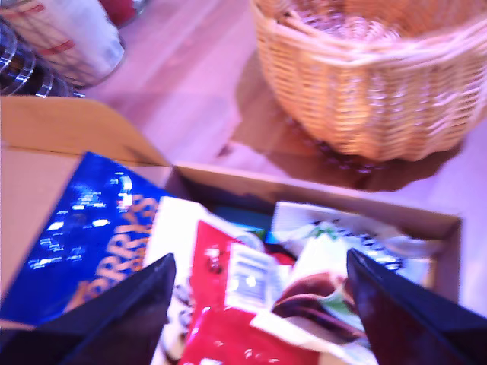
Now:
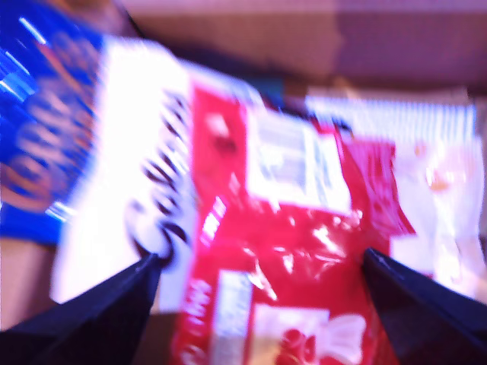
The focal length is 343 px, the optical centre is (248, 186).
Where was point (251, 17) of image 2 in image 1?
[258, 185]
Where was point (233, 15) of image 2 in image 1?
[246, 183]
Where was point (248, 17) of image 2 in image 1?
[256, 185]
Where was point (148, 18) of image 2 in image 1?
[190, 180]
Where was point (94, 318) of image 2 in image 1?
on the gripper
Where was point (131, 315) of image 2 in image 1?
on the gripper
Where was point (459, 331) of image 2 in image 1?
on the gripper
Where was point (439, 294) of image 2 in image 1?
on the gripper
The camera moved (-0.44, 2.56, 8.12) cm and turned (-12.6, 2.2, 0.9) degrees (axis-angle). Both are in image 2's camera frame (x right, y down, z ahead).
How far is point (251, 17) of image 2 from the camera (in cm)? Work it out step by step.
Same point in image 1: (258, 185)
Lens distortion: small
With the camera's turn undone = (258, 185) rotated by (12.6, -2.2, -0.9) degrees = (244, 108)
Shift in y = 108 - 17 = 91 px
Pixels from centre = 108 - 186 = -78 px
Depth = (focal length * move down - pixels from centre * move ahead) / shift = (343 * 2.56 - (-78) * 8.12) / 91 = (878.08 - (-633.36)) / 91 = 1511.44 / 91 = 16.6 cm
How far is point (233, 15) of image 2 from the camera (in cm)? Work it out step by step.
Same point in image 1: (246, 183)
Lens distortion: small
With the camera's turn undone = (246, 183) rotated by (12.6, -2.2, -0.9) degrees = (232, 106)
Shift in y = 106 - 15 = 91 px
Pixels from centre = 106 - 186 = -80 px
Depth = (focal length * move down - pixels from centre * move ahead) / shift = (343 * 2.56 - (-80) * 8.12) / 91 = (878.08 - (-649.6)) / 91 = 1527.68 / 91 = 16.8 cm
